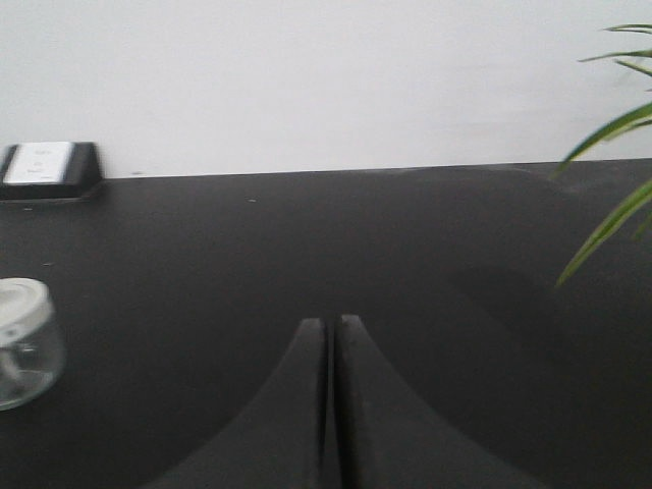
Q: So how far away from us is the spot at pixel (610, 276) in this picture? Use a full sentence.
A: In this image, the depth of the spot at pixel (610, 276) is roughly 547 mm.
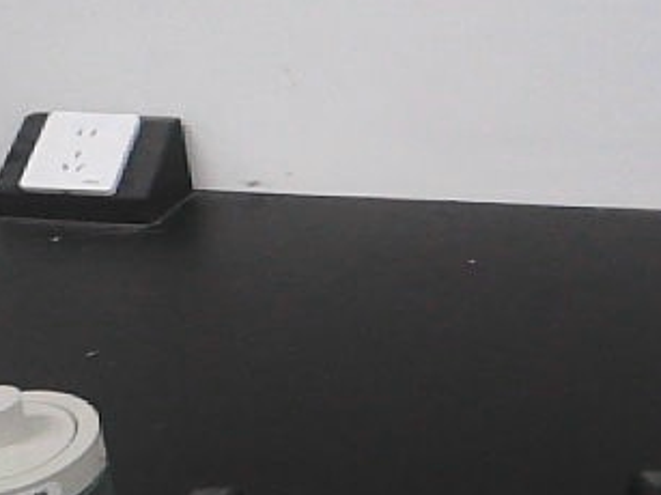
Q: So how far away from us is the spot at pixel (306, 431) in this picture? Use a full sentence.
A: In this image, the depth of the spot at pixel (306, 431) is roughly 607 mm.
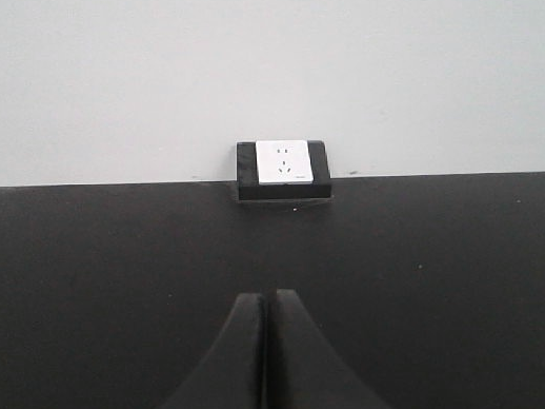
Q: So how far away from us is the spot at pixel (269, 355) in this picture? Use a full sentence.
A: In this image, the depth of the spot at pixel (269, 355) is roughly 108 mm.
